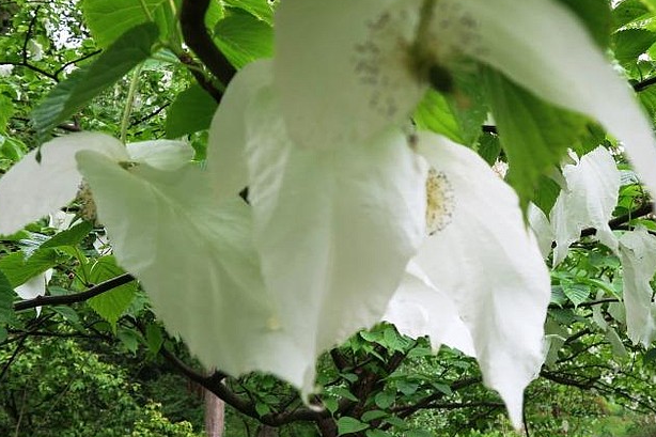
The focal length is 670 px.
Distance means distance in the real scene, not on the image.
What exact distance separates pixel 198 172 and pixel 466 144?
0.34ft

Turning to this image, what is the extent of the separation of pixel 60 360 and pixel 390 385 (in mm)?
2572

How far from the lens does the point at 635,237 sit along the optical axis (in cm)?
82

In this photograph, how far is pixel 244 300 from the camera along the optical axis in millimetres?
228

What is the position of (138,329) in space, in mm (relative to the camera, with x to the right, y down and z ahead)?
(-510, 299, 1853)

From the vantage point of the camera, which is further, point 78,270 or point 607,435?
point 607,435

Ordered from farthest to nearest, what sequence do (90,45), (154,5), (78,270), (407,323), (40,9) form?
1. (40,9)
2. (90,45)
3. (78,270)
4. (154,5)
5. (407,323)

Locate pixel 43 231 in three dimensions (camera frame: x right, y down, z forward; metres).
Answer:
(-0.57, 0.03, 1.39)

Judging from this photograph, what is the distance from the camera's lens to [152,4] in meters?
0.40

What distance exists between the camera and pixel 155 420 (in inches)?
182

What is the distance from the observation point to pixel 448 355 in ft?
7.70

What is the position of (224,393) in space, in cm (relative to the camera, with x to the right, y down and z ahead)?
(-30, 51, 197)

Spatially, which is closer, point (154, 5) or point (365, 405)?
point (154, 5)

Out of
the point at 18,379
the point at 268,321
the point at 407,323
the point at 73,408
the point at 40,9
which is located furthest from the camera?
the point at 73,408

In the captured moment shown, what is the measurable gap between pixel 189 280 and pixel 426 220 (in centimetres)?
9

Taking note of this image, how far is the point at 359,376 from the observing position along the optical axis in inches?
99.5

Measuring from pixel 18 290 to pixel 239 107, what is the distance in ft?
3.58

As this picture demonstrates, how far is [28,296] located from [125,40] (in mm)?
973

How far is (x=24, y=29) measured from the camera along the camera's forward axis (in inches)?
123

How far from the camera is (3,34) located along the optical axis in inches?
145

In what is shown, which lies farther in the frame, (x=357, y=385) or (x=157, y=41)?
(x=357, y=385)

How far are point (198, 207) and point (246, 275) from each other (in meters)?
0.04

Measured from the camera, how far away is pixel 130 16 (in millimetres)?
405
